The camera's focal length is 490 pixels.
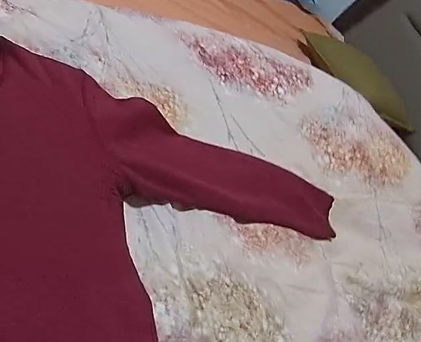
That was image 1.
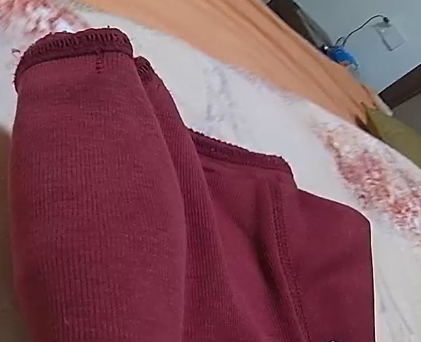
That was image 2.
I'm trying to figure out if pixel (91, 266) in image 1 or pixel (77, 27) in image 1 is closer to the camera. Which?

pixel (91, 266) in image 1

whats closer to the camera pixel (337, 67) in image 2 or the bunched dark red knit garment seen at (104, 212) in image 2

bunched dark red knit garment seen at (104, 212) in image 2

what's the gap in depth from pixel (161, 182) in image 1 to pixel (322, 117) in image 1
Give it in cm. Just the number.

34.8

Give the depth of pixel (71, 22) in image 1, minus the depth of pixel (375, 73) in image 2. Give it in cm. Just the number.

-147.5

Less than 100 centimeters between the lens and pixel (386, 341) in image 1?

Yes

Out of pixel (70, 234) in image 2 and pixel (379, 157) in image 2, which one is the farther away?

pixel (379, 157) in image 2

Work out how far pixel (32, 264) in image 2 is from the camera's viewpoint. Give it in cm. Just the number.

12.0

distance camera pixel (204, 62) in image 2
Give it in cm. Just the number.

49.0

